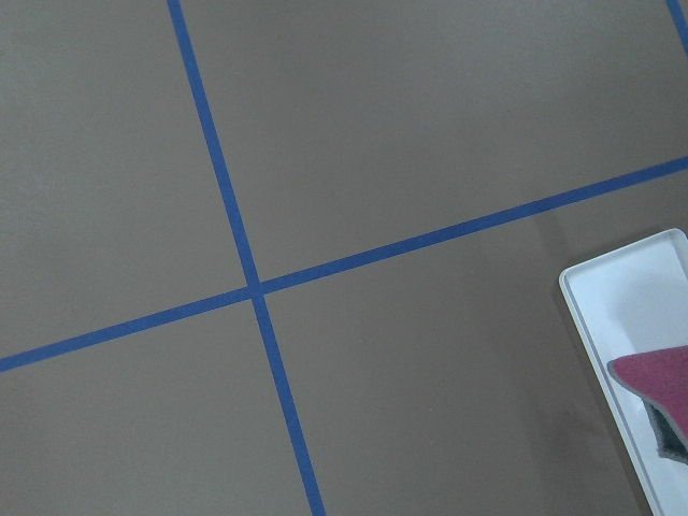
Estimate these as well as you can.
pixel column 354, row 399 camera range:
38 centimetres
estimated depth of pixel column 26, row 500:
37 centimetres
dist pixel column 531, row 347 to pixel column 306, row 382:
17 centimetres
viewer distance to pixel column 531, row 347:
38 centimetres
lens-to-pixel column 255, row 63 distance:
40 centimetres
